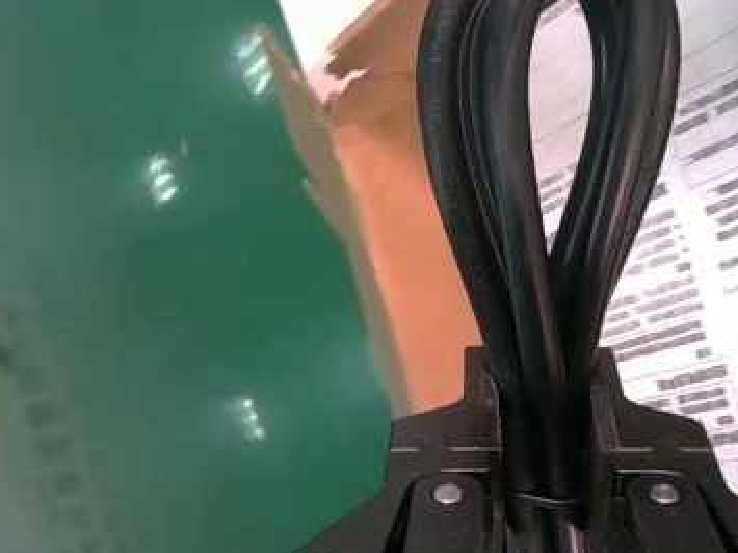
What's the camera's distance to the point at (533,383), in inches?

5.6 inches

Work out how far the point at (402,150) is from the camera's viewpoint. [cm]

28.7 centimetres

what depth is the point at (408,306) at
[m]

0.276 metres

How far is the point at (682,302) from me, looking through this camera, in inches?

9.8 inches

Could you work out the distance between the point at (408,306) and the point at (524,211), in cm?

14.0 centimetres

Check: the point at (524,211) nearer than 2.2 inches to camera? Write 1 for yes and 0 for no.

0

